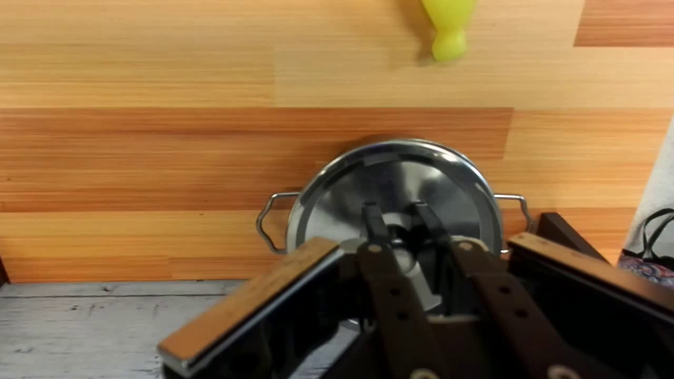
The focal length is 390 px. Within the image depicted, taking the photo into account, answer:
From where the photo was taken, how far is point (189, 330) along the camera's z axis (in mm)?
86

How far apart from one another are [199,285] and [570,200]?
23.8cm

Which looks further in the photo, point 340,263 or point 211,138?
point 211,138

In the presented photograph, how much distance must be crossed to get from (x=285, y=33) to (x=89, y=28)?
0.094 meters

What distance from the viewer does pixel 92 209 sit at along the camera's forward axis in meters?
0.229

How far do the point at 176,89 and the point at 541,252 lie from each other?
0.597 ft

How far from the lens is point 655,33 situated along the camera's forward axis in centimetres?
19.4

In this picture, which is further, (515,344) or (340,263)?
(340,263)

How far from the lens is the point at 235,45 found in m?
0.192

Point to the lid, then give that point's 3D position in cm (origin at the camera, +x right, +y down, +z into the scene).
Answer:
[342,202], at (0.3, 0.5, 18.4)

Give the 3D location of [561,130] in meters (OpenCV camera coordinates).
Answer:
(0.125, -0.034, 0.215)

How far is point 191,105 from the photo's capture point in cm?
20.4

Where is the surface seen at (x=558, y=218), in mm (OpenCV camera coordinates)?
(132, 16, 230)

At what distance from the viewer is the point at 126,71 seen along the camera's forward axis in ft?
0.642

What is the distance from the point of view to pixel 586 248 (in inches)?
7.95

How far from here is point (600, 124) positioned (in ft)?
0.702

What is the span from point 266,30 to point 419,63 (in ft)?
0.258

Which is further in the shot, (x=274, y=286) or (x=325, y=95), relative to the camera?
(x=325, y=95)
